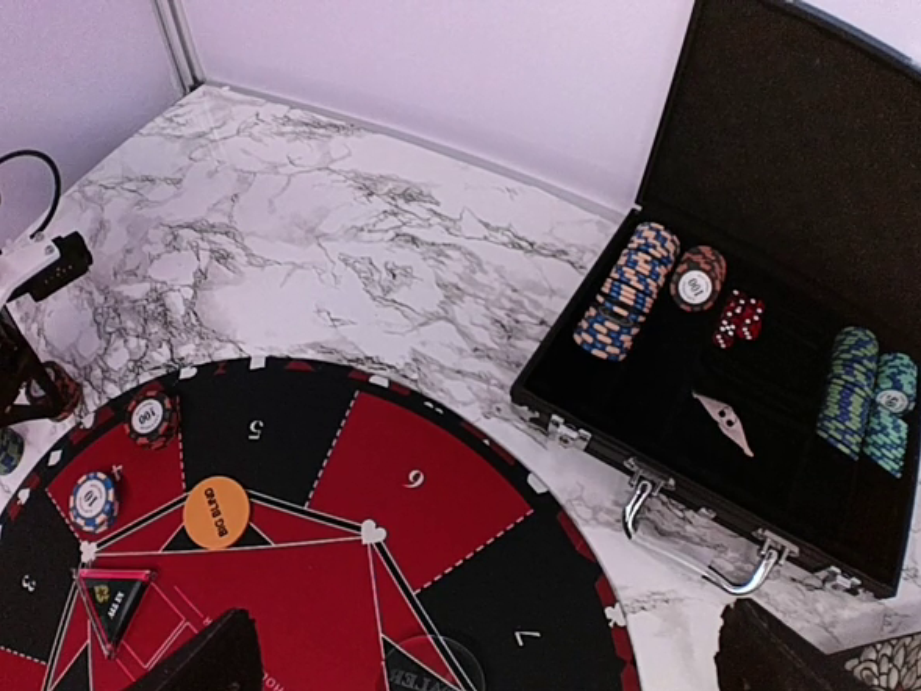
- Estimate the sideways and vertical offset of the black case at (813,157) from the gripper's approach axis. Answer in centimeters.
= right: 23.0, then up: 8.7
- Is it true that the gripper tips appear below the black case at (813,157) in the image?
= yes
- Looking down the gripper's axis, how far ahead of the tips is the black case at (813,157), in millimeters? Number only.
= 281
